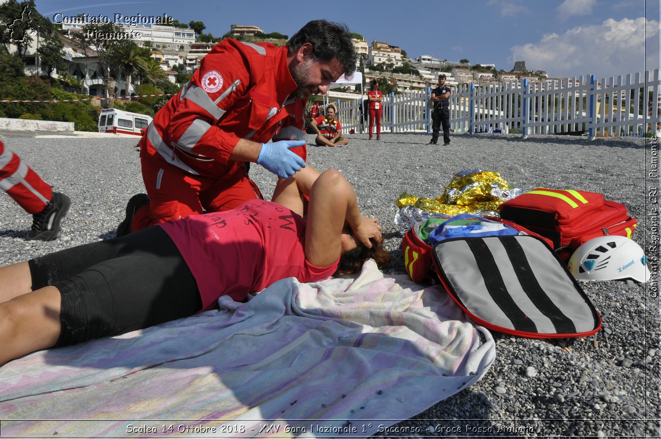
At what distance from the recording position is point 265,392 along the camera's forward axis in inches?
63.8

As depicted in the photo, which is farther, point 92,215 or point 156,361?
point 92,215

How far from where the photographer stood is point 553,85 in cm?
1056

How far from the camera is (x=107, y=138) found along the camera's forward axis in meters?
15.9

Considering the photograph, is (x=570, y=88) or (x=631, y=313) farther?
(x=570, y=88)

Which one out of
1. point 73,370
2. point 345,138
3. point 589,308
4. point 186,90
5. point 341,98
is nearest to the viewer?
point 73,370

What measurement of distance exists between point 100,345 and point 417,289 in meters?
1.62

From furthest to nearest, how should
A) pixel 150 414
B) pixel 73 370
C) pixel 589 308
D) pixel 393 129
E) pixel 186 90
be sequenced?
pixel 393 129, pixel 186 90, pixel 589 308, pixel 73 370, pixel 150 414

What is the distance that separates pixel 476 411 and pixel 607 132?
10.5m

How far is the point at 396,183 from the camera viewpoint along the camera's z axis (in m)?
5.73

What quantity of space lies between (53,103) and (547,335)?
2810 centimetres

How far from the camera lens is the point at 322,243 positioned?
2.38m

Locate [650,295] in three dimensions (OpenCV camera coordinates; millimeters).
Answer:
(1690, 401, 2340)

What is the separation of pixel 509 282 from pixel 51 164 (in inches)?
320

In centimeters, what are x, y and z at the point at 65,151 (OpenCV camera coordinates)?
(-595, -152, 994)

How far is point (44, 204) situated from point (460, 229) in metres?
3.11

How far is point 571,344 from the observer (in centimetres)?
192

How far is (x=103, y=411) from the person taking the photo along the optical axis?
1.44 meters

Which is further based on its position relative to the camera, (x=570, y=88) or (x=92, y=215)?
(x=570, y=88)

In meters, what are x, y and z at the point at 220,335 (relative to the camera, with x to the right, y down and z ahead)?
(-0.50, 0.53, 2.02)

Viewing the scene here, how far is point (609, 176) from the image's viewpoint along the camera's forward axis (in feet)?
18.4

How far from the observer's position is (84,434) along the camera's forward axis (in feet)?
4.38

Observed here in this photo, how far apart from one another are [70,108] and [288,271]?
26940 millimetres
